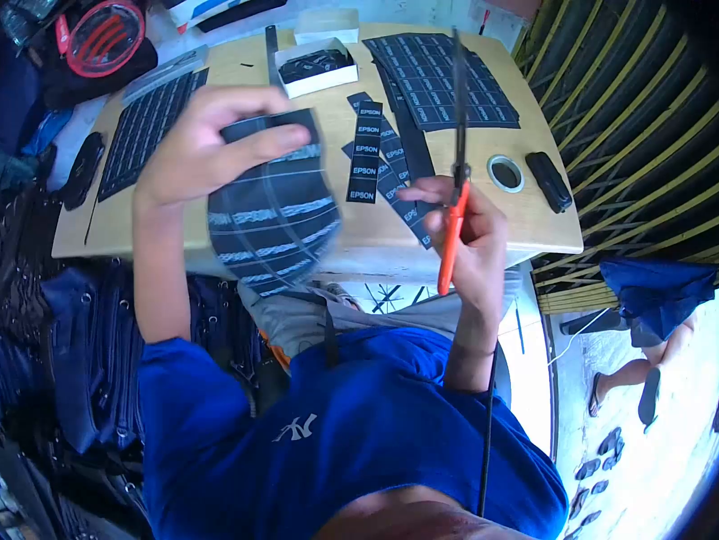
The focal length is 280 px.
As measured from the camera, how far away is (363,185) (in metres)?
0.378

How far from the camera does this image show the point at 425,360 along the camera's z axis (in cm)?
48.7

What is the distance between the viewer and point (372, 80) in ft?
1.375

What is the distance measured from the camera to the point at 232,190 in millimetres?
171

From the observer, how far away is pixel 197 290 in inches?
29.87

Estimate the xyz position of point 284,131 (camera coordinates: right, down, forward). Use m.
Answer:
(-0.040, -0.077, 0.136)

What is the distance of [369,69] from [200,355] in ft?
1.811

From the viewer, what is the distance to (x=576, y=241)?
1.175 ft

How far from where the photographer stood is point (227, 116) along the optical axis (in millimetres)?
136

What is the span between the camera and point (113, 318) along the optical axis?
430 millimetres

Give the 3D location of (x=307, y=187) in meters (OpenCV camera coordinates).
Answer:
(-0.032, -0.051, 0.164)

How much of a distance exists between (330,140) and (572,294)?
0.975m

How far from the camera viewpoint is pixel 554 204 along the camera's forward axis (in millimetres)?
354

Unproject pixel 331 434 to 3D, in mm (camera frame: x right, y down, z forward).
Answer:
(-23, 148, 217)

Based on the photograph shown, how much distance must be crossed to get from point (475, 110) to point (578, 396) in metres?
1.406
